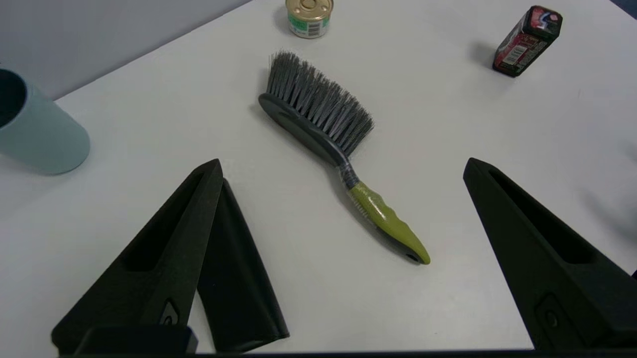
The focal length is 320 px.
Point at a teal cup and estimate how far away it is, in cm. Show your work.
Pixel: (40, 134)
Edges: (7, 156), (53, 101)
Apparent size = √((53 - 7)² + (156 - 101)²) = 72 px
True size ≈ 6.8 cm
Depth = focal length × true size / apparent size = 320 × 6.8 / 72 = 30.2 cm
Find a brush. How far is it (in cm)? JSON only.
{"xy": [323, 124], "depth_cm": 37.6}
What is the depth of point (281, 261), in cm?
35.3
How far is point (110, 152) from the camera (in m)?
0.39
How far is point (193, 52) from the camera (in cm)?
44.7
